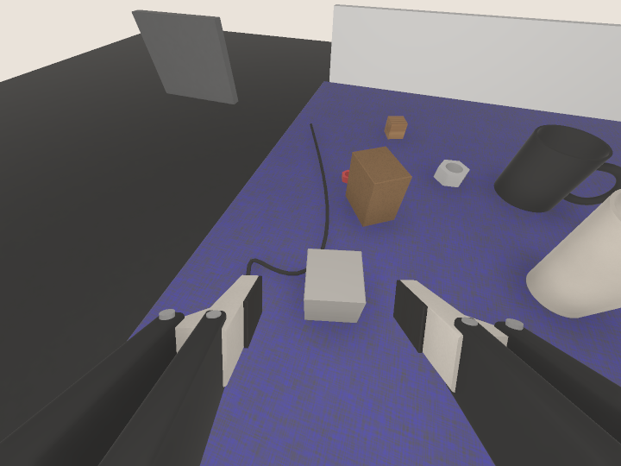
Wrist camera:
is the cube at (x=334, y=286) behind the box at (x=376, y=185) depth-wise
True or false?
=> False.
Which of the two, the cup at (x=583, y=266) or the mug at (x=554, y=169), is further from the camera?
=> The mug.
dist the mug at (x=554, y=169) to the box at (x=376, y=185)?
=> 22.3 cm.
